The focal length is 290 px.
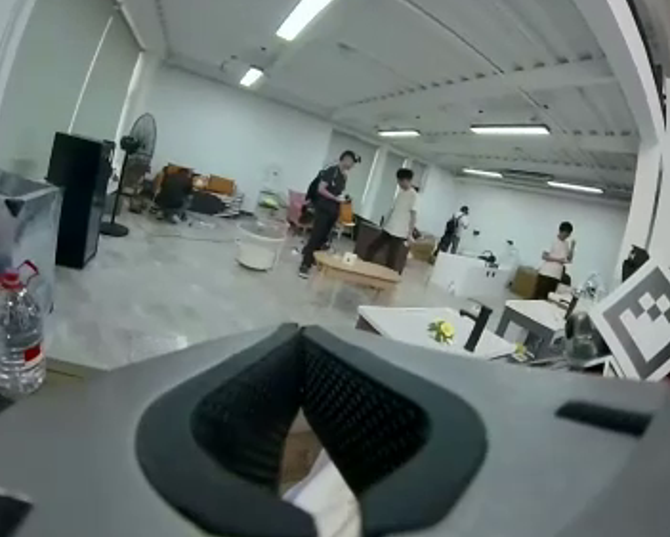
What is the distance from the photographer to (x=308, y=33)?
2489 millimetres

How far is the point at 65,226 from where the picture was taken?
165.0 cm

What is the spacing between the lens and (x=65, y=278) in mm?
1651

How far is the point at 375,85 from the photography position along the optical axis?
12.149 ft

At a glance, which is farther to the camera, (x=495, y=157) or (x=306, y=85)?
(x=495, y=157)

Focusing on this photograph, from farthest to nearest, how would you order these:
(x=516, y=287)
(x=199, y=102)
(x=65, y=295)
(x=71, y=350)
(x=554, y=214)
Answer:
(x=516, y=287) > (x=554, y=214) > (x=199, y=102) > (x=65, y=295) > (x=71, y=350)

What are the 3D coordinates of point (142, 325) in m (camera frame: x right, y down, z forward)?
(-1.220, 0.435, 1.680)

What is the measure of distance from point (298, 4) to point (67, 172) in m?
2.230

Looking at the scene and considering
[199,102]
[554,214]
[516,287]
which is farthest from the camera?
[516,287]

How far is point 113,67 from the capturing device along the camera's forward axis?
7.904 ft

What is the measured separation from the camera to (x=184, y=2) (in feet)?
6.910

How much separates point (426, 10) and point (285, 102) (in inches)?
139.85

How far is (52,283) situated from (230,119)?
433.6cm

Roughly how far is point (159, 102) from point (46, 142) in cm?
300.9

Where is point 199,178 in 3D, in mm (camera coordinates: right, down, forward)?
(-2515, -1581, 4776)

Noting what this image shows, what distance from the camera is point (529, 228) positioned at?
5.631 m

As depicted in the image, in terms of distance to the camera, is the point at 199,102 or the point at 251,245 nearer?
the point at 251,245

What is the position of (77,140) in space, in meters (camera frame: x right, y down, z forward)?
(-1.871, -0.813, 1.456)

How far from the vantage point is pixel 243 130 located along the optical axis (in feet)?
15.376

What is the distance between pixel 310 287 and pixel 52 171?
9.038 ft

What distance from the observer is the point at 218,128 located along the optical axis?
451.4 centimetres

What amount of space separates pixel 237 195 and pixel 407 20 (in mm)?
4208

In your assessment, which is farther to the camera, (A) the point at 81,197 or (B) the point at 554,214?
(B) the point at 554,214
